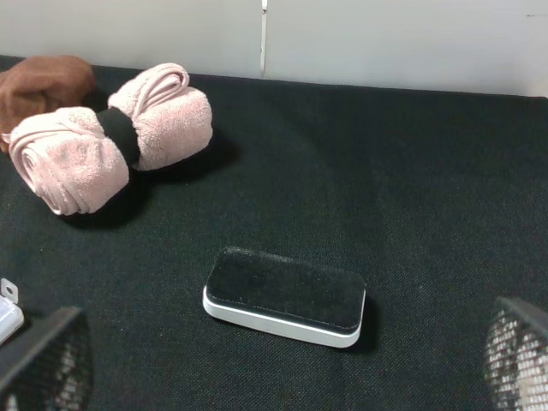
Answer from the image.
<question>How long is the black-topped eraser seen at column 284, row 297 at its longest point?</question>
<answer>Approximately 12.4 cm.</answer>
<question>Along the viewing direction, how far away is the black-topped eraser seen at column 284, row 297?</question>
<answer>Approximately 41.1 cm.</answer>
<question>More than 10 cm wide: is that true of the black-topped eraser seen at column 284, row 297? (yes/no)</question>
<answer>No.</answer>
